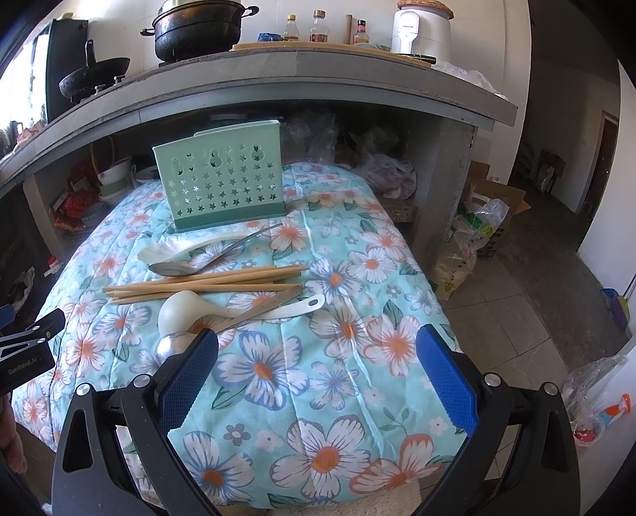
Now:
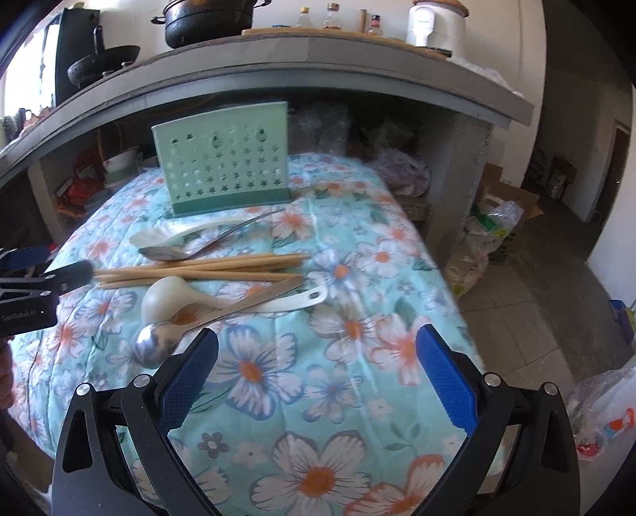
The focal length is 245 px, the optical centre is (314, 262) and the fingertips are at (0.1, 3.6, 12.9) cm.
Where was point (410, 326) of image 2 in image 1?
[398, 326]
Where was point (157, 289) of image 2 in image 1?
[172, 303]
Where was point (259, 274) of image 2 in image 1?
[263, 285]
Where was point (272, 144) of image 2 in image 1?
[267, 162]
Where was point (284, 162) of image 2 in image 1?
[279, 178]
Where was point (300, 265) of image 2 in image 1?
[299, 275]
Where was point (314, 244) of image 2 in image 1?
[310, 255]
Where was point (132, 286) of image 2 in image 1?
[146, 301]
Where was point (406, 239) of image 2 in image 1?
[394, 245]
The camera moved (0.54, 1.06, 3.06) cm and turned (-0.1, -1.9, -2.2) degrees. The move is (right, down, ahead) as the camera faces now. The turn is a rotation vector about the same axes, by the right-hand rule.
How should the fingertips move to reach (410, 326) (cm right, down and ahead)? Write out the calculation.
Match in image 1: (398, 326)
Lens distortion: small
Without the rotation = (398, 326) rotated by (0.1, 1.9, 2.2) degrees = (405, 330)
Shift in x = 405 - 410 = -5 px, too small to triangulate
Depth by eye ≈ 20.0 cm
Right of the camera ≈ 8.5 cm
Down from the camera ≈ 5.7 cm
Offset = (right, down, depth) - fingertips = (8.5, 5.7, 20.0) - (0.1, 3.6, 12.9) = (8.4, 2.1, 7.1) cm
Between the fingers? no
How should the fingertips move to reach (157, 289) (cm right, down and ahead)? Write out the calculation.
Match in image 1: (172, 303)
Lens distortion: too large to triangulate
Depth by eye ≈ 17.9 cm
Right of the camera ≈ -13.5 cm
Down from the camera ≈ 2.4 cm
Offset = (right, down, depth) - fingertips = (-13.5, 2.4, 17.9) - (0.1, 3.6, 12.9) = (-13.6, -1.2, 5.0) cm
Between the fingers? no
